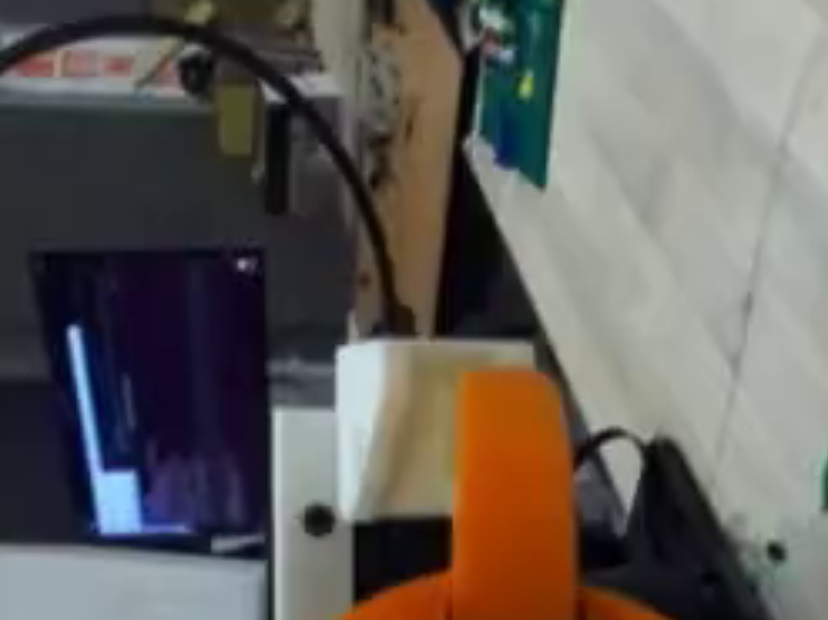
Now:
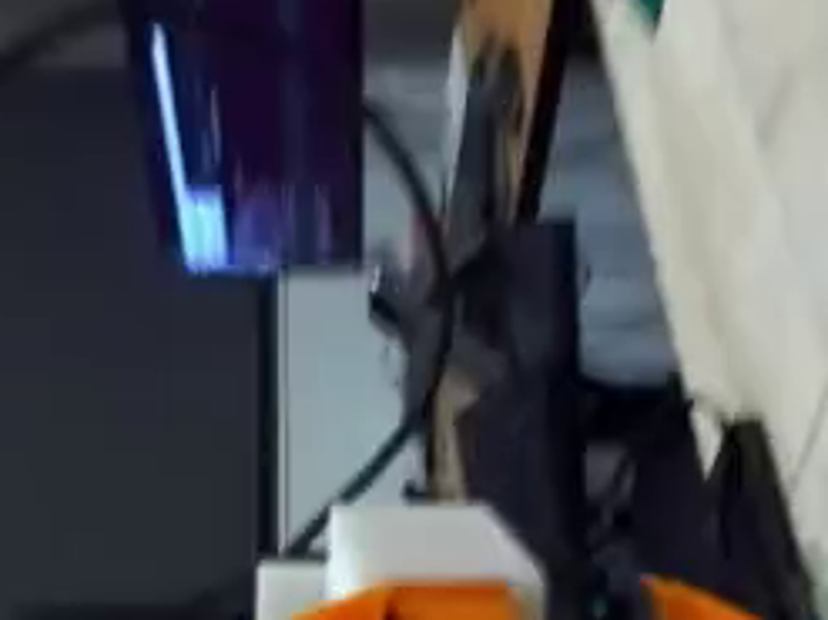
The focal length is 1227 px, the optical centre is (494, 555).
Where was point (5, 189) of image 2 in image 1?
out of view
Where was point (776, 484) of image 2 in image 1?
[696, 486]
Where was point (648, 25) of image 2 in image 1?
[536, 187]
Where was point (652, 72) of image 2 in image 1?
[542, 219]
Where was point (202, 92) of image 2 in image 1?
[116, 376]
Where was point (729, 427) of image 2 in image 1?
[647, 450]
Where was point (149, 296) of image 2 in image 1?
hidden
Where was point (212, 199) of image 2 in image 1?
[126, 475]
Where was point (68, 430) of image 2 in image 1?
out of view
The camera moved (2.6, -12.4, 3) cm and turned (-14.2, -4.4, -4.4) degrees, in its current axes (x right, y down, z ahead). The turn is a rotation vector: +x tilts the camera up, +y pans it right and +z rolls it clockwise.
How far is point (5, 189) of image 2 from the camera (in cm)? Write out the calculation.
Same point in image 1: out of view, so can't triangulate
Depth ~ 326.2 cm
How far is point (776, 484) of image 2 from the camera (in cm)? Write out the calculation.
Same point in image 1: (696, 486)
Lens distortion: small
Without the rotation = (696, 486) rotated by (14.2, 4.4, 4.4) degrees = (823, 187)
Disparity in y = 187 - 484 = -297 px
Pixels from centre = 187 - 555 = -368 px
Depth = (focal length * move down - pixels from centre * move ahead) / disparity = (1227 * (-12.4) - (-368) * 3) / (-297) = (-15214.8 - (-1104)) / (-297) = -14110.8 / (-297) = 47.5 cm
